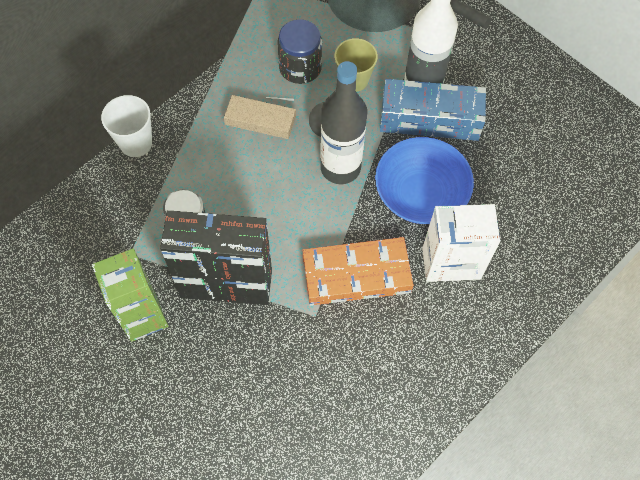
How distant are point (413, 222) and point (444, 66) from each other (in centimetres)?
30.1

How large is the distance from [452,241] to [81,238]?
2.153 feet

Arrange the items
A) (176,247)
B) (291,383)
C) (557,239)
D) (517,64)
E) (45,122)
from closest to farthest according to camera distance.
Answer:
(176,247), (291,383), (557,239), (517,64), (45,122)

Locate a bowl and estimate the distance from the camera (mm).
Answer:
(423,178), 1531 mm

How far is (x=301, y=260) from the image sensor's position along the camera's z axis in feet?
4.80

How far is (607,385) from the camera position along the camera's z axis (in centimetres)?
225.6

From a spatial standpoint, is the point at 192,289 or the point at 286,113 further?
the point at 286,113

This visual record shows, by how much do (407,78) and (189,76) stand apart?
81.8cm

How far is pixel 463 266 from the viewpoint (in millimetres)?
1394

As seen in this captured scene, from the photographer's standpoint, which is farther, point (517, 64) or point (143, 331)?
point (517, 64)

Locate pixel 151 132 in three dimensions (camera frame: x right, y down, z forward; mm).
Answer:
(-310, -198, 1530)

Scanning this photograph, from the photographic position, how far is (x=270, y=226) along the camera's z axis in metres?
1.49

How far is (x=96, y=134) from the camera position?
6.784 feet

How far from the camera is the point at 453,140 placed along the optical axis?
1.57 m

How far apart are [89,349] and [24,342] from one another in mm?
111

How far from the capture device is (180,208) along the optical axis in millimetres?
1366

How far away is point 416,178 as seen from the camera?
153.0 cm

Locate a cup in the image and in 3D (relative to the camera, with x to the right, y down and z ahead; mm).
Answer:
(358, 56), at (74, -353, 1600)

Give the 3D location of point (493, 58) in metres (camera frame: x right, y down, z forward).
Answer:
(0.344, -0.360, 1.647)
